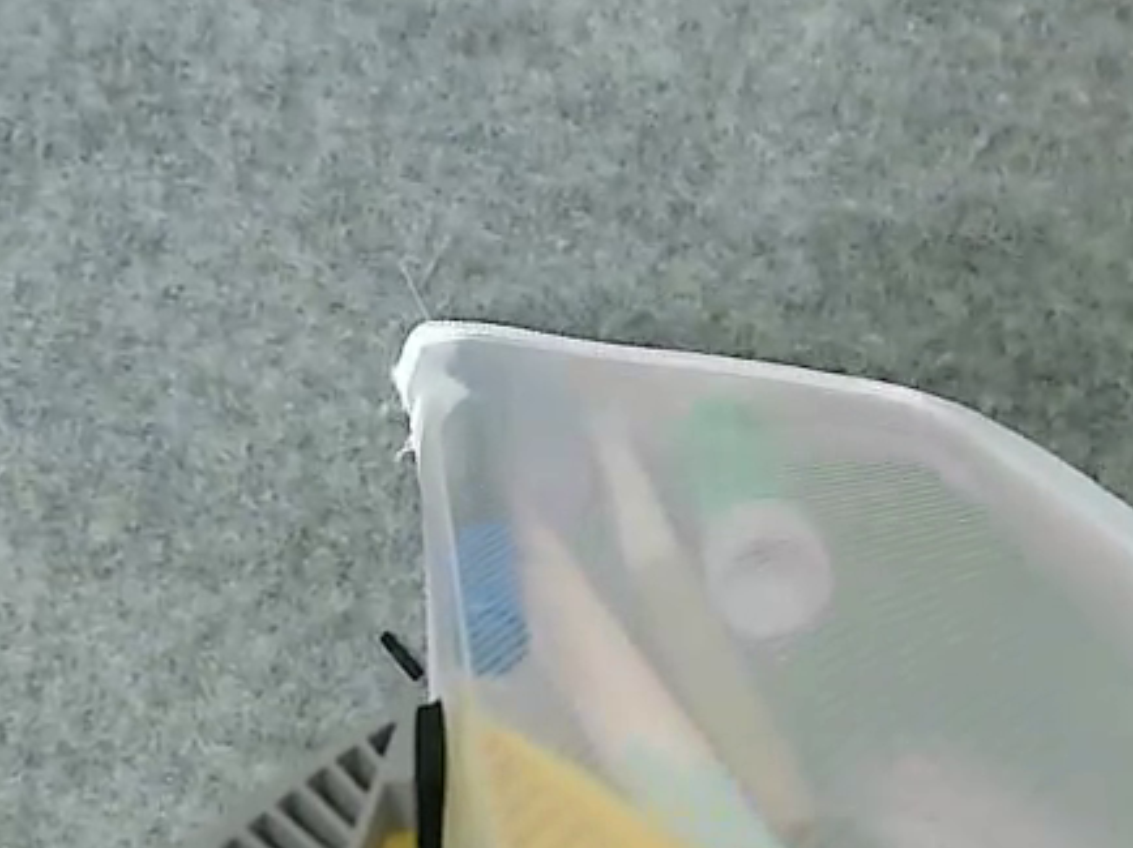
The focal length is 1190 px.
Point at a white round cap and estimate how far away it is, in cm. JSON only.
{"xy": [763, 570], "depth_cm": 20.4}
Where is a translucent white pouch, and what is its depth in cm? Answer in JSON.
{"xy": [941, 697], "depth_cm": 19.6}
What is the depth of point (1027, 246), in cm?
27.4
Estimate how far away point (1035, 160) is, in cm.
27.3
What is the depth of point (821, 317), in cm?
27.1
